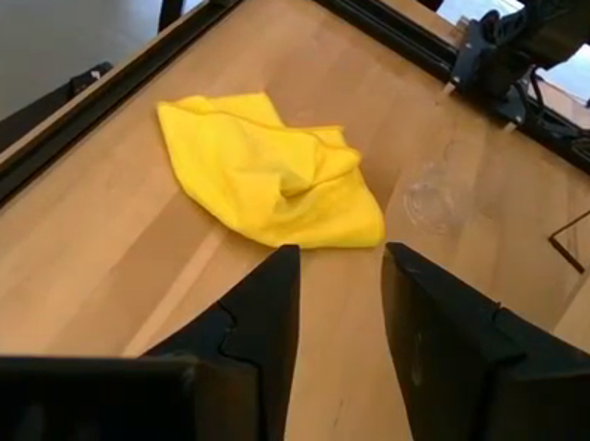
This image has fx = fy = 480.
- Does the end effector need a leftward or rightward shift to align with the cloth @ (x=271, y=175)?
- That's left.
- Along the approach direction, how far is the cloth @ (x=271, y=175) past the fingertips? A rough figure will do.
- Close to 31 cm.
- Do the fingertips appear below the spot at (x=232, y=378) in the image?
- No.
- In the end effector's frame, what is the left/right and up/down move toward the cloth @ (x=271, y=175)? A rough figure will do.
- You'd move 3 cm to the left and 9 cm down.
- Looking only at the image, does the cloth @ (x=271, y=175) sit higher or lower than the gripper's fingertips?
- In the image, the cloth @ (x=271, y=175) appears higher than the gripper's fingertips.
